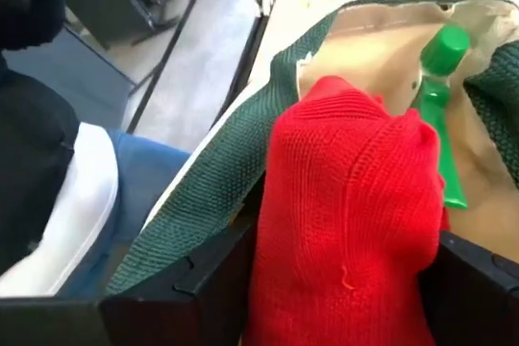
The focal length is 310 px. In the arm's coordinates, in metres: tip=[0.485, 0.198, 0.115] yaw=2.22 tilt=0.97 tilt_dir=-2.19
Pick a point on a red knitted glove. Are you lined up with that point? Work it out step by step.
Red knitted glove: at (347, 211)
Going straight down, the gripper lands at: (334, 224)
Error right in the picture ~ 0.013 m
Error up in the picture ~ -0.008 m, ignoring height (the point only appears above the landing spot because of the viewpoint)
Picture right, in the arm's axes = (cos(yaw), sin(yaw)) = (cos(2.22), sin(2.22)) = (-0.605, 0.797)
Picture up, in the arm's axes = (-sin(yaw), cos(yaw)) = (-0.797, -0.605)
Move = error right * picture right + error up * picture up = 0.013 * (-0.605, 0.797) + (-0.008) * (-0.797, -0.605) = (-0.001, 0.015) m
New position = tip + move = (0.485, 0.198) + (-0.001, 0.015) = (0.484, 0.213) m
Distance to move = sqrt((-0.001)**2 + 0.015**2) = 0.015 m
Lined up (within 0.02 m)? 0.015 < 0.02, so yes
